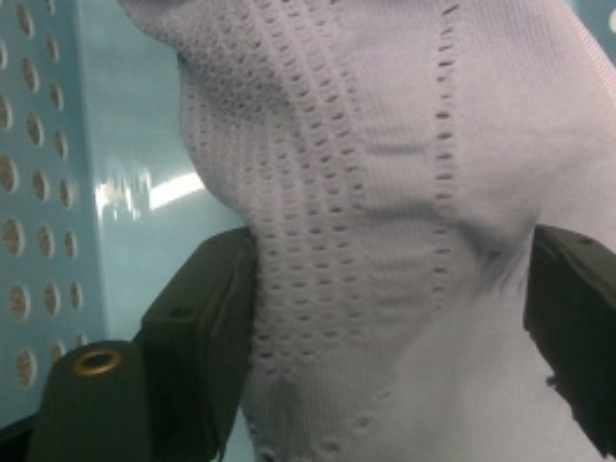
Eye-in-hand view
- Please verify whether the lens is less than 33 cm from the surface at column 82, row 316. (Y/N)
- Y
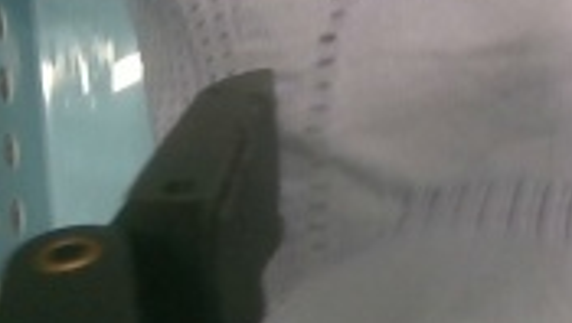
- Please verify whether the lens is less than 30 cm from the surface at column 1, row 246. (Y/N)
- Y
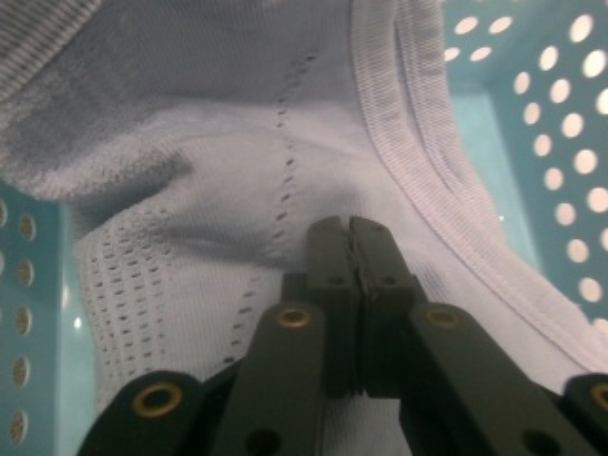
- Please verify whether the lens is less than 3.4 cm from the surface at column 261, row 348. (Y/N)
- N
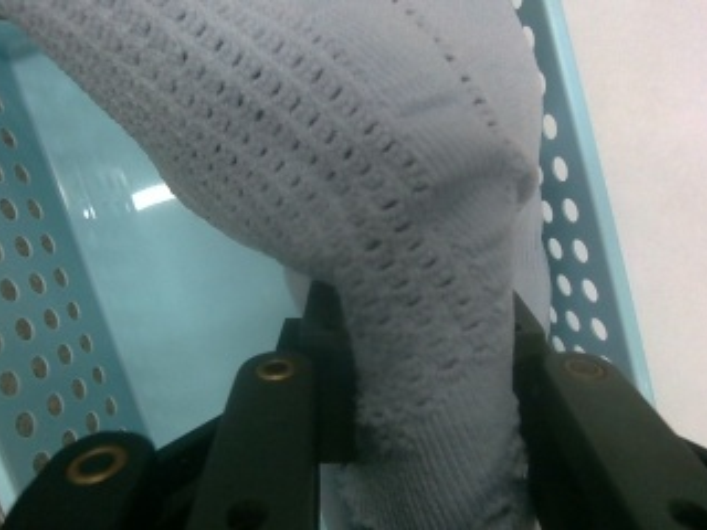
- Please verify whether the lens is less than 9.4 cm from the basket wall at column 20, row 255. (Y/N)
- N
